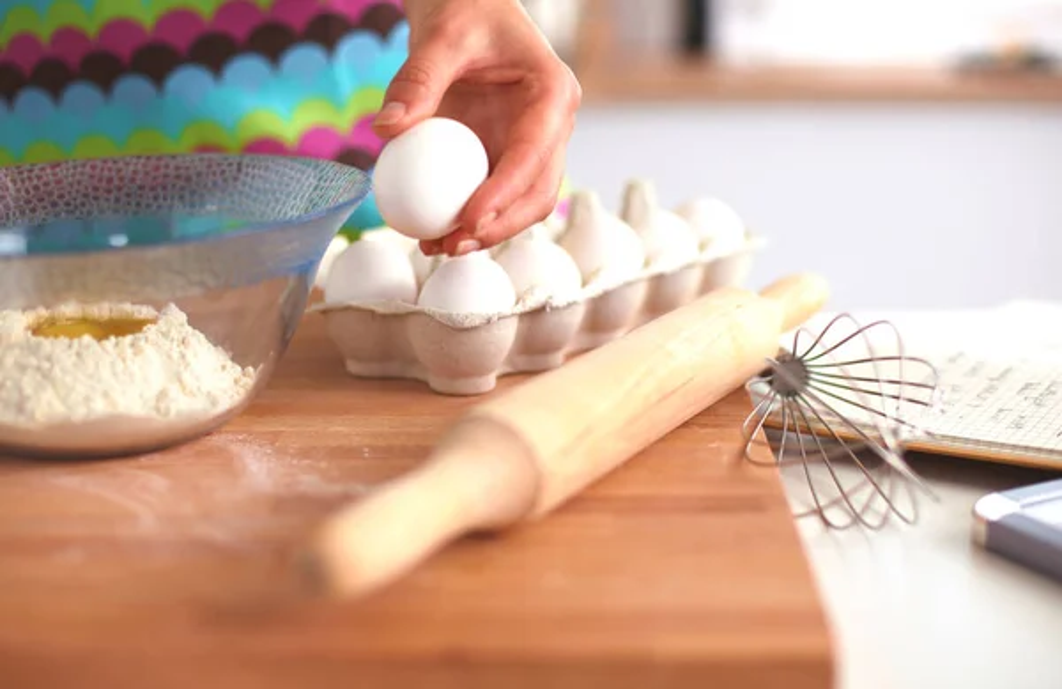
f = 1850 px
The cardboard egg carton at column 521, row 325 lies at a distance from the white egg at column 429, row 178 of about 97 mm.
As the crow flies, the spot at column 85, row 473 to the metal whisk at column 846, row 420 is 314 mm.
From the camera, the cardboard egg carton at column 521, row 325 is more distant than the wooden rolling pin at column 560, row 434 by 157 mm.
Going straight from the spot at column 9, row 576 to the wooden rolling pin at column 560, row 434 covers 209 mm.
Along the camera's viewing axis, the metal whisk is 765 mm out.
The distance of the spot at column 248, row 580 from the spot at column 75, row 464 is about 137 mm.
